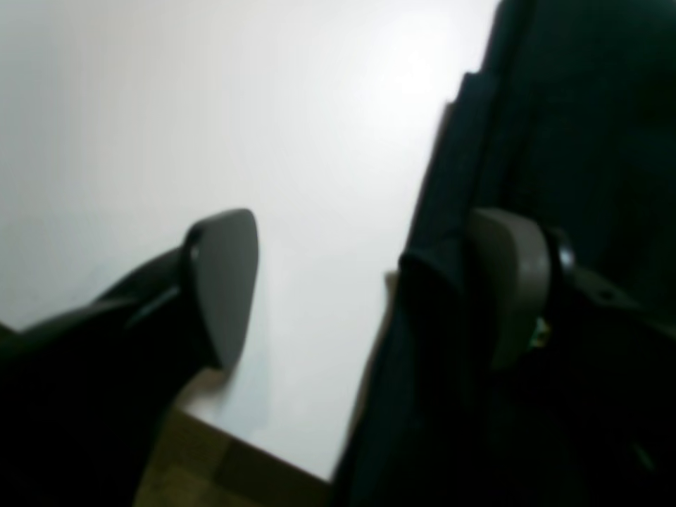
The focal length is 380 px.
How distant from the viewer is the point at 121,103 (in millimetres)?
131

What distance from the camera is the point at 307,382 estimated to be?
122 mm

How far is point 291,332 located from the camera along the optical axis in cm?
12.3

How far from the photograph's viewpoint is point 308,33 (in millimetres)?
132

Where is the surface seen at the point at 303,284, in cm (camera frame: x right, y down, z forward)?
(-1.1, 1.0, 12.5)

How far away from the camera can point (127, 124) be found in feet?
0.428

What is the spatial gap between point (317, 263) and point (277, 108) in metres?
0.053

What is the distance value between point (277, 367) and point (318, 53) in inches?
4.15

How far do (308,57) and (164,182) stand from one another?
0.063 meters

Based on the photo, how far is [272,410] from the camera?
12.1cm

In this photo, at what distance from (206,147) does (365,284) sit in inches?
2.70

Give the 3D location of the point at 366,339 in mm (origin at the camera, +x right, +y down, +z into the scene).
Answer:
(9, 28, 122)

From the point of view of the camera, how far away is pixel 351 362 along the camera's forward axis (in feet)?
0.400

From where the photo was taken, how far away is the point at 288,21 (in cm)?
13.2

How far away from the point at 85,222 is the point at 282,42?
8.7cm

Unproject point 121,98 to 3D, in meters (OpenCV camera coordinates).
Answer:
(-0.071, -0.051, 0.131)

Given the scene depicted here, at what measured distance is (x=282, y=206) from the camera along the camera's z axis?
0.416ft

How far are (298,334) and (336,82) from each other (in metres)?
0.085
